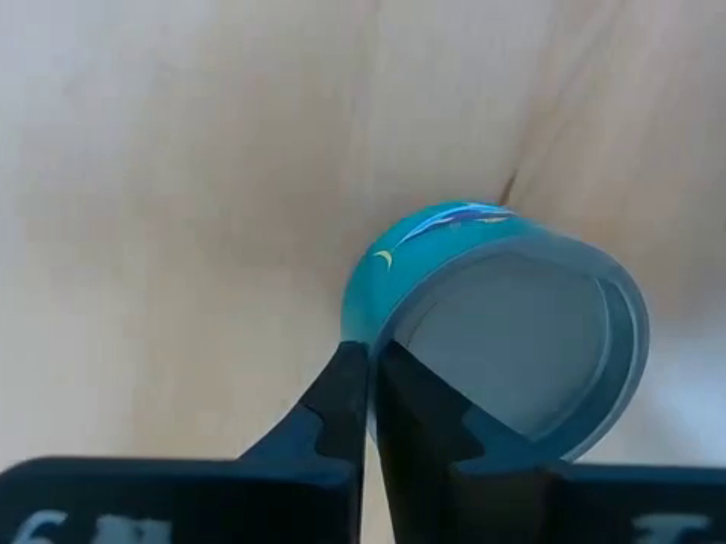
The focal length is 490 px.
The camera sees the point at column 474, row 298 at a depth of 134 millimetres.
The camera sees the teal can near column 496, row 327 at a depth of 139 millimetres.
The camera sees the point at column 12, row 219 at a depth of 114 millimetres.
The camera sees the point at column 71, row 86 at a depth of 109 millimetres.
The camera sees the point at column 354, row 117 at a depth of 130 millimetres.
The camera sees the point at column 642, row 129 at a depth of 156 millimetres.
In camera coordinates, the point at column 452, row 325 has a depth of 135 millimetres.
